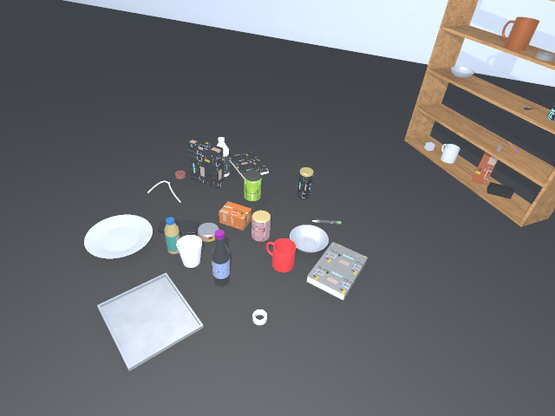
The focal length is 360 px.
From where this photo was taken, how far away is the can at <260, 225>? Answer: 4.7 feet
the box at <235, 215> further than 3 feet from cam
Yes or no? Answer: yes
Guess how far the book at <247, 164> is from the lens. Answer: 6.2 feet
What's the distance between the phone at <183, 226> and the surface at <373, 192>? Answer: 3.0 feet
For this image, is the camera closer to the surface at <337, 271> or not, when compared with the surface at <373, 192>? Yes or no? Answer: yes
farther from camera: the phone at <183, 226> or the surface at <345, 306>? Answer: the phone at <183, 226>
